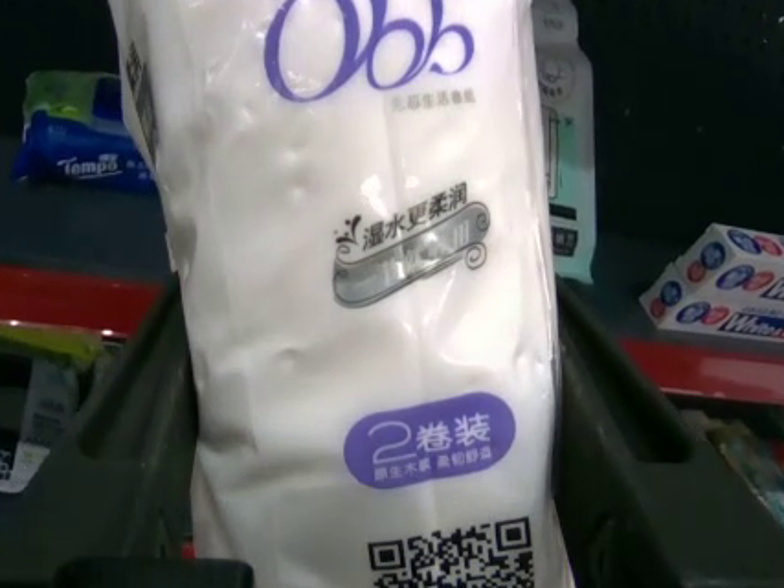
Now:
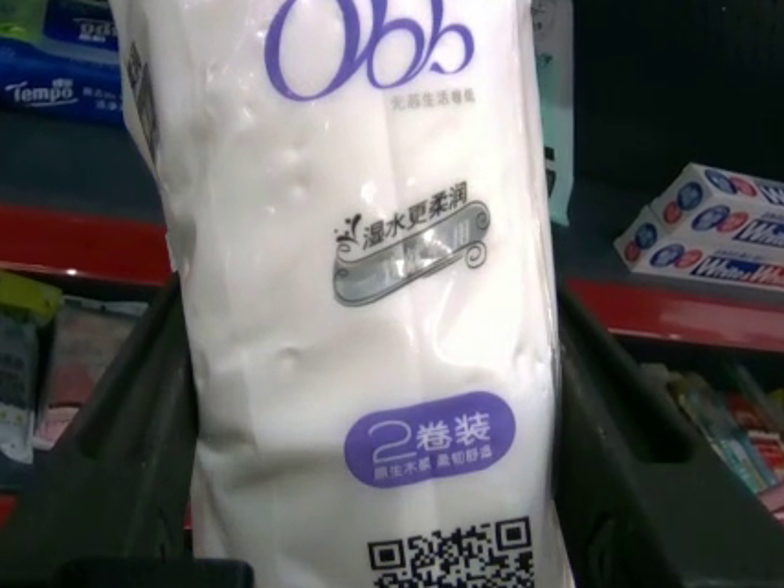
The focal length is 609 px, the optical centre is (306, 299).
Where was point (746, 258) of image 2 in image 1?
[776, 314]
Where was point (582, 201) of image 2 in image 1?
[606, 258]
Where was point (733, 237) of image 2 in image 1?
[760, 295]
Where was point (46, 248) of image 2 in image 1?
[86, 310]
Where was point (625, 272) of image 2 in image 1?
[652, 330]
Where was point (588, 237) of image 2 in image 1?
[612, 295]
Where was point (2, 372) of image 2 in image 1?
[44, 416]
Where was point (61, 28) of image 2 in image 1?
[108, 107]
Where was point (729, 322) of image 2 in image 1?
[761, 378]
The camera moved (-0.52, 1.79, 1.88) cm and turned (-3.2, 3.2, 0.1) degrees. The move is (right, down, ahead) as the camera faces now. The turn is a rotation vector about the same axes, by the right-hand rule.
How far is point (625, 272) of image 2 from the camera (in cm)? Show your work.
Same point in image 1: (652, 330)
Lens distortion: small
Corrected for the turn = (652, 330) rotated by (3.2, -3.2, -0.1) degrees = (608, 295)
Shift in y = 295 - 272 = 23 px
Pixels from centre = 295 - 299 = -4 px
Depth = (focal length * move down - pixels from centre * move ahead) / shift = (609 * 1.79 - (-4) * 1.88) / 23 = (1090.11 - (-7.52)) / 23 = 1097.63 / 23 = 47.7 cm
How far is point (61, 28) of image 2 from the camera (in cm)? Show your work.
Same point in image 1: (108, 107)
Lens distortion: small
Corrected for the turn = (108, 107) rotated by (3.2, -3.2, -0.1) degrees = (65, 65)
Shift in y = 65 - 28 = 37 px
Pixels from centre = 65 - 299 = -234 px
Depth = (focal length * move down - pixels from centre * move ahead) / shift = (609 * 1.79 - (-234) * 1.88) / 37 = (1090.11 - (-439.92)) / 37 = 1530.03 / 37 = 41.4 cm
